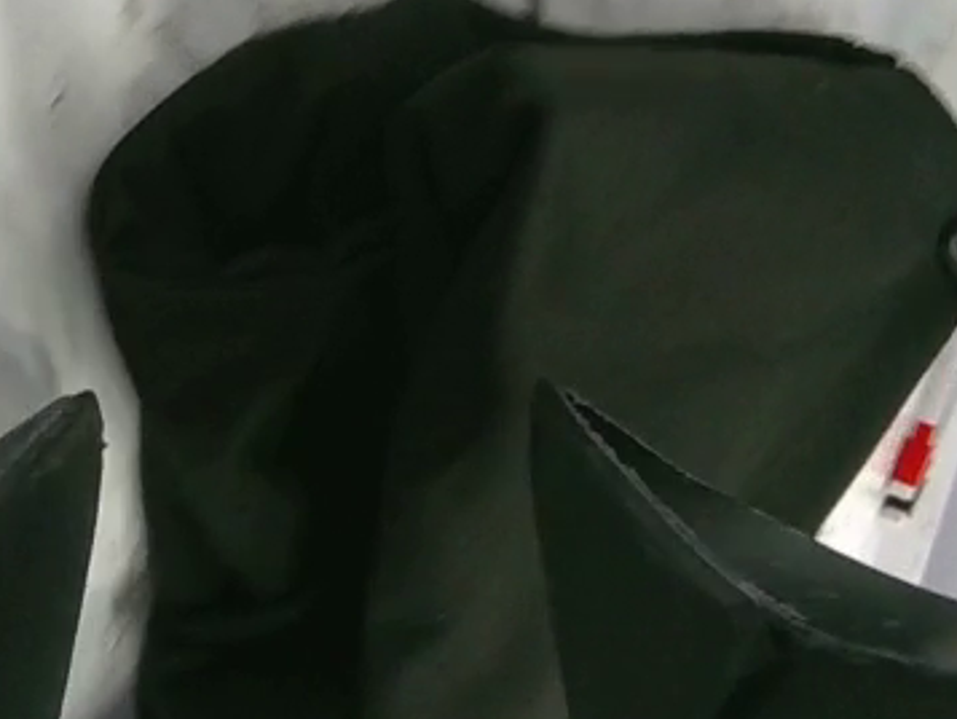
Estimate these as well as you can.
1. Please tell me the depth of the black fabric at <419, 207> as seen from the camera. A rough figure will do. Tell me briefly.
That's 16 centimetres.
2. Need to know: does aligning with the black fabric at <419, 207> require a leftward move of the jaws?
Nope
